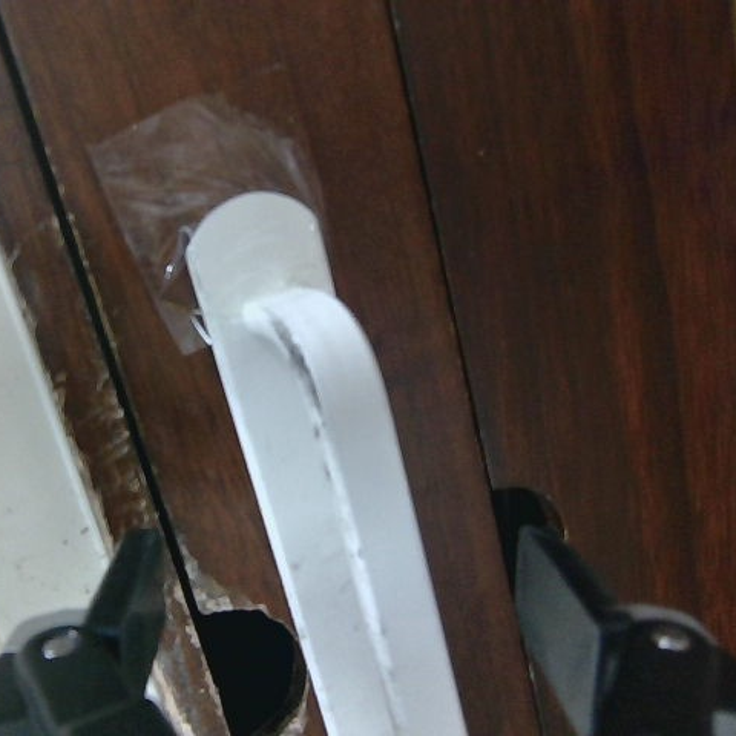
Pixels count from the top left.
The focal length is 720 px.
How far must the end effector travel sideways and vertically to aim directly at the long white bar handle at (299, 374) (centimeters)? Left by 0.9 cm, up by 4.2 cm.
